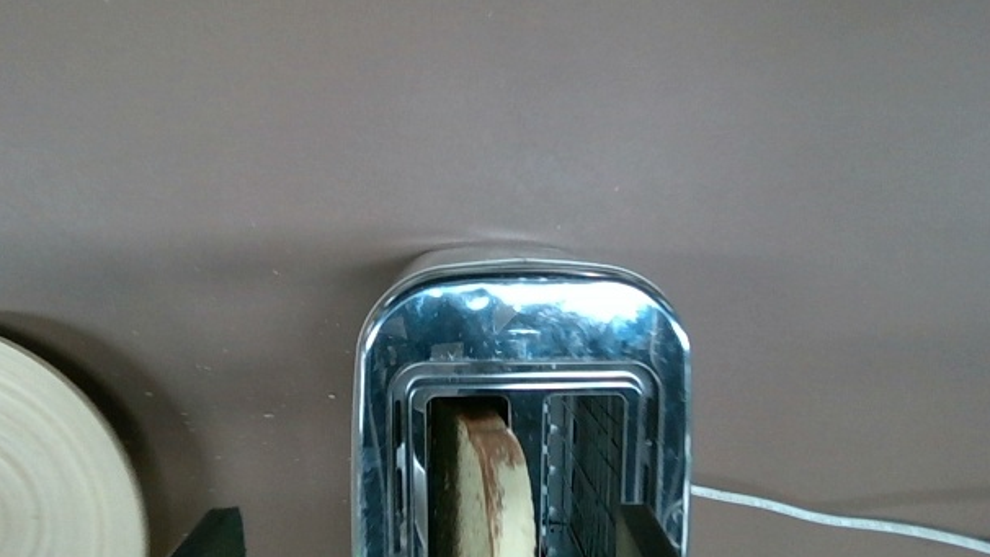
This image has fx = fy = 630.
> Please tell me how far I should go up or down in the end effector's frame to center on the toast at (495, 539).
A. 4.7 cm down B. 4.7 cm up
A
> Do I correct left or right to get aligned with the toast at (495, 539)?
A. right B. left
A
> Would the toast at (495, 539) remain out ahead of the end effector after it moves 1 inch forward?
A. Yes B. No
A
